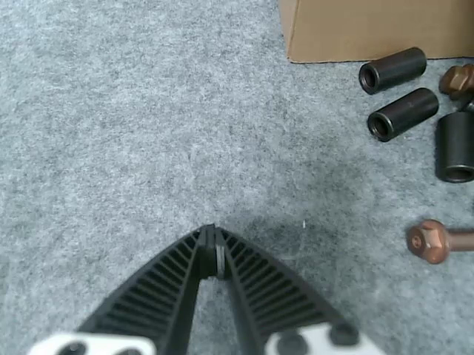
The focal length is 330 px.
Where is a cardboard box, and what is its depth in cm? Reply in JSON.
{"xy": [323, 29], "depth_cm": 19.1}
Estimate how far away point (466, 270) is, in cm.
15.9
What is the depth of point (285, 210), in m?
0.172
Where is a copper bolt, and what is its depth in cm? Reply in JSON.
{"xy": [430, 242], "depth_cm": 14.9}
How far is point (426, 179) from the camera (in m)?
0.179
